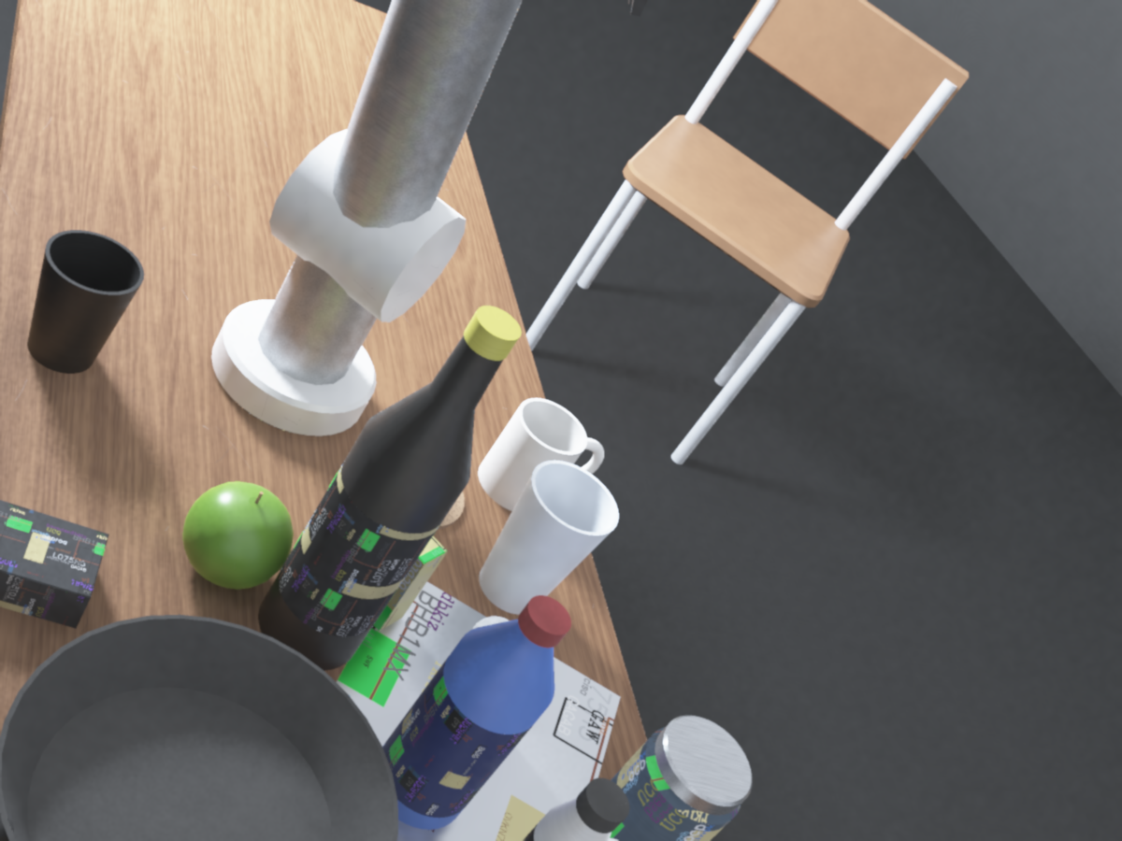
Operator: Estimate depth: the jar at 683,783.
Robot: 89.8 cm
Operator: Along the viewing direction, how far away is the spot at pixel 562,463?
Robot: 107.2 cm
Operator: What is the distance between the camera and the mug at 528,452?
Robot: 114.7 cm
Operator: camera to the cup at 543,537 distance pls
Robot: 103.0 cm
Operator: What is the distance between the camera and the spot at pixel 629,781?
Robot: 93.3 cm
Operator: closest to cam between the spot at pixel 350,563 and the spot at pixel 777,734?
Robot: the spot at pixel 350,563
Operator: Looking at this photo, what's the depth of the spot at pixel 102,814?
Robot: 78.7 cm
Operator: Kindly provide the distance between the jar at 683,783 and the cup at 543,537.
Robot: 22.3 cm
